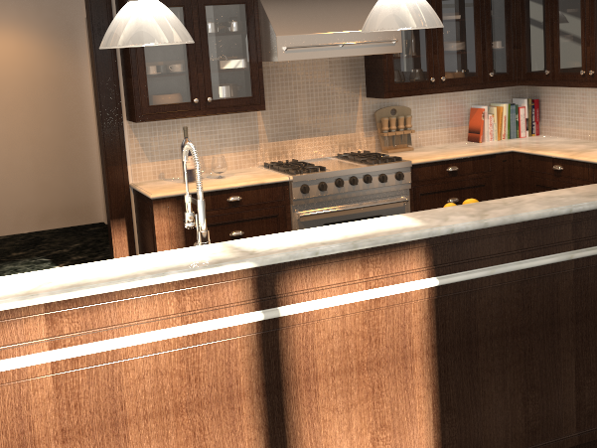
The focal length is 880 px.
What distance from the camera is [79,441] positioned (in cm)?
280

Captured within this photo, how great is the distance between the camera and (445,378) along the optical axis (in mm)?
3309

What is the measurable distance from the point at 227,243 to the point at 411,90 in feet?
11.9

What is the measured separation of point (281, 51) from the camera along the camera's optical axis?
18.7ft

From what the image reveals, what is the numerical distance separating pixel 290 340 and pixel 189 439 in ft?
1.52

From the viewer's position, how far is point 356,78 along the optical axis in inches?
259

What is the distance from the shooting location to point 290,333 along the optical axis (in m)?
3.03

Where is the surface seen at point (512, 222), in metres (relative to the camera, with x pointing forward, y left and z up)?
(3.28, -0.80, 0.01)

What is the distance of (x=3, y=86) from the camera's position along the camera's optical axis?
8.96m

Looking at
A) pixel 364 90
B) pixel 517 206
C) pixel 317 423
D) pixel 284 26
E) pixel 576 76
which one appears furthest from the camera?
pixel 364 90

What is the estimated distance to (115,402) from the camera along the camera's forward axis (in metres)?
2.83

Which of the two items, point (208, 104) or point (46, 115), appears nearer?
point (208, 104)

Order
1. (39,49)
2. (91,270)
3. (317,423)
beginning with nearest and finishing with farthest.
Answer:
(91,270), (317,423), (39,49)

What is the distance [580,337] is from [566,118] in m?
3.65

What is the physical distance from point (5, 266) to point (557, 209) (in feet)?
18.9

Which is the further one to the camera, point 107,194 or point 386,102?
point 386,102

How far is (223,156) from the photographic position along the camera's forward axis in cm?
595

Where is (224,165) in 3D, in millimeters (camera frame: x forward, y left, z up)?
(5935, 497, 399)

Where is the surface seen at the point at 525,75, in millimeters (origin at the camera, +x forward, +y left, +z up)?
(6724, -1767, 1150)

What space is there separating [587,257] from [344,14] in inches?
120

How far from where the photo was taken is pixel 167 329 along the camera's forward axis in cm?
284

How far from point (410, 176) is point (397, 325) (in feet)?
10.1

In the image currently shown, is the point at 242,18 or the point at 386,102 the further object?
the point at 386,102
